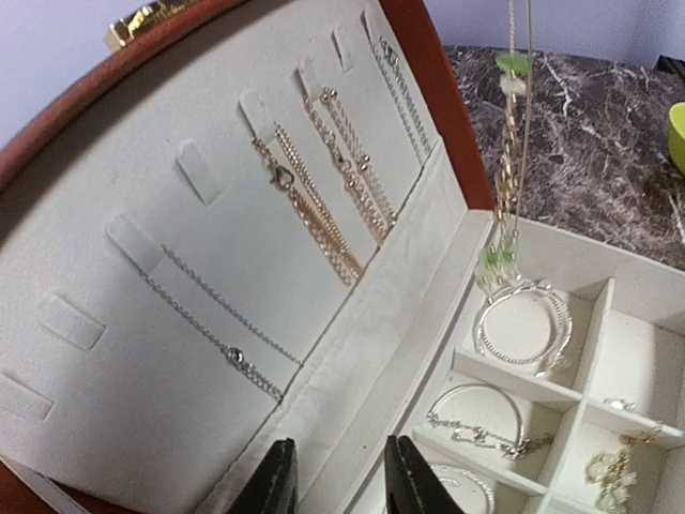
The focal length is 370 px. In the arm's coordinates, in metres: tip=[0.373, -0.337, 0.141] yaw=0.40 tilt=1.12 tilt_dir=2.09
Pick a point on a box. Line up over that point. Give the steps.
Box: at (151, 177)
Spot straight below the gripper: (379, 474)
Gap right in the image: about -0.033 m
Gap up in the image: about 0.054 m
Image right, in the arm's axes = (cos(yaw), sin(yaw)) = (cos(0.40), sin(0.40)) = (0.921, 0.389)
Image up, in the arm's axes = (-sin(yaw), cos(yaw)) = (-0.389, 0.921)
Move = gap right * image right + gap up * image up = -0.033 * (0.921, 0.389) + 0.054 * (-0.389, 0.921) = (-0.051, 0.037) m
Goal = tip + move = (0.373, -0.337) + (-0.051, 0.037) = (0.322, -0.300) m
Length of the move = sqrt((-0.051)^2 + 0.037^2) = 0.063 m
Already lined up (within 0.02 m)? 0.063 >= 0.02, so no
